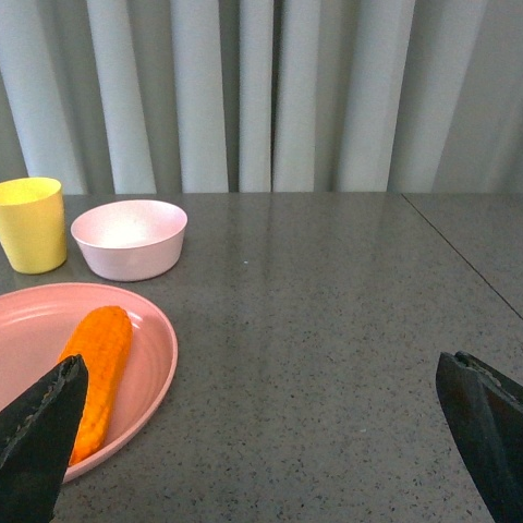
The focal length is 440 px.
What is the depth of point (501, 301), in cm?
40.4
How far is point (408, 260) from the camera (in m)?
0.472
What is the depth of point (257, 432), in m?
0.277
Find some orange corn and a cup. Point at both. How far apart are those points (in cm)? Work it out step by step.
Orange corn: at (100, 338), depth ≈ 30.4 cm
Cup: at (23, 206), depth ≈ 40.3 cm
Difference in the image plane ≈ 14.5 cm
Depth difference = 40.3 − 30.4 = 9.9 cm
Total distance = √(difference in the image plane² + depth difference²) = √(14.5² + 9.9²) = 17.6 cm
